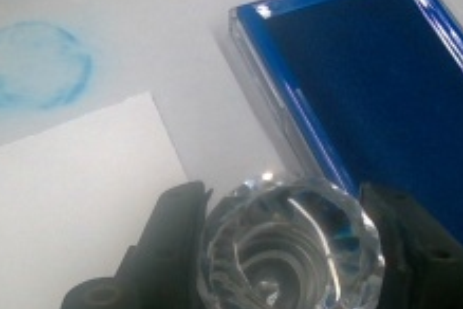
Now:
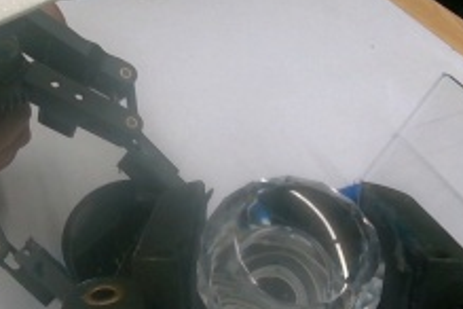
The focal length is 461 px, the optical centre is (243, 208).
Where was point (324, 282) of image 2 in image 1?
moved
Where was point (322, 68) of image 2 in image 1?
out of view
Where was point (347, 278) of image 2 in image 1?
moved
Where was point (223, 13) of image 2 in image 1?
out of view
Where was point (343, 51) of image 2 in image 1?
out of view
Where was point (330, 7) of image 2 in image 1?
out of view
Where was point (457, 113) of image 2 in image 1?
out of view
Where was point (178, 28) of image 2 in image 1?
out of view
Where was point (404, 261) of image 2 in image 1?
on the gripper
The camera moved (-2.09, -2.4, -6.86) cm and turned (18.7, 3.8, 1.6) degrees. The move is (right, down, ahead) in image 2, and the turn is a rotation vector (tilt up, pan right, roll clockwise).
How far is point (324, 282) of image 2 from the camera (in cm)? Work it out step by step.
Same point in image 1: it moved, so can't triangulate
Depth by eye ≈ 8.6 cm
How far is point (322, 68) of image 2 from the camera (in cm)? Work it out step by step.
Same point in image 1: out of view, so can't triangulate
Depth by eye ≈ 40.9 cm
